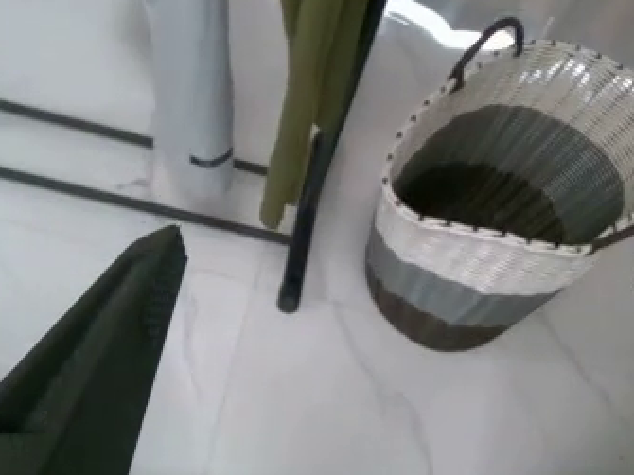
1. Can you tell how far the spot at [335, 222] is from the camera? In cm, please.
123.8
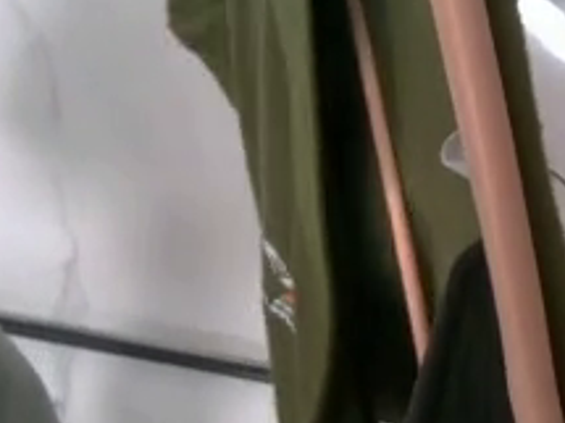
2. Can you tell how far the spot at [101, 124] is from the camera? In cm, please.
119.1
